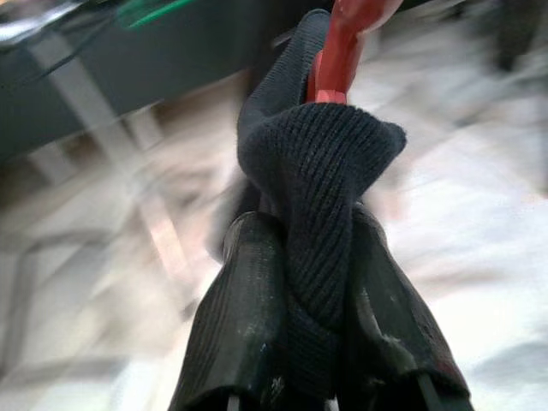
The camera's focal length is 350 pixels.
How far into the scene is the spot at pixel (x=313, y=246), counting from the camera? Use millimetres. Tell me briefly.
The depth of the spot at pixel (x=313, y=246) is 62 mm.

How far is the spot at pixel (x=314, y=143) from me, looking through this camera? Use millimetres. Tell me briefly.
The spot at pixel (x=314, y=143) lies at roughly 62 mm from the camera.

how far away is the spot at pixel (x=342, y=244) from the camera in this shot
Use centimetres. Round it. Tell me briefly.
The spot at pixel (x=342, y=244) is at a depth of 6 cm.

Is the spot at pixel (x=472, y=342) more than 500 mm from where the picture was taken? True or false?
True

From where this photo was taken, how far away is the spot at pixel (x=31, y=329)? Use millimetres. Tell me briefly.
The spot at pixel (x=31, y=329) has a depth from the camera of 937 mm.

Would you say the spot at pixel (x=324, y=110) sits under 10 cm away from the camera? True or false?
True

